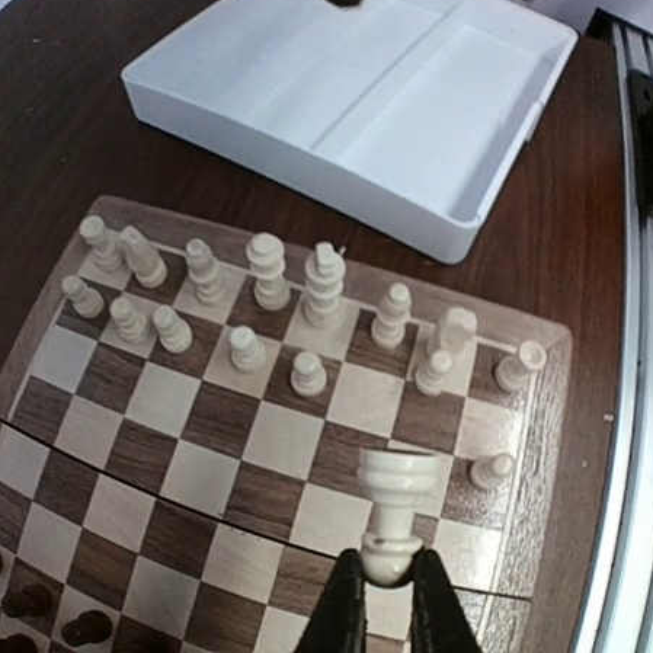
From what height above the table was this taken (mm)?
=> It's 243 millimeters up.
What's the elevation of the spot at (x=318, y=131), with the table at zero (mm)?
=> Its height is 0 millimeters.
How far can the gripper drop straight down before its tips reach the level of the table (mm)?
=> I'd estimate 138 millimeters.
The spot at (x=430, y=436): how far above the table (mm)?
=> It's 25 millimeters up.
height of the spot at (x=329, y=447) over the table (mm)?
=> It's 25 millimeters up.
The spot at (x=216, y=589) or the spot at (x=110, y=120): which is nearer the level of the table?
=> The spot at (x=110, y=120) is lower.
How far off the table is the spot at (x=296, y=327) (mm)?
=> It's 24 millimeters up.
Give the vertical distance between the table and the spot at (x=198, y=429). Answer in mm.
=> Its height is 25 millimeters.
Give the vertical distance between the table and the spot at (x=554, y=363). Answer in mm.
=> Its height is 23 millimeters.
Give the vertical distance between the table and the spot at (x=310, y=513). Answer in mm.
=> It's 25 millimeters up.
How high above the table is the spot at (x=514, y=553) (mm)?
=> It's 25 millimeters up.
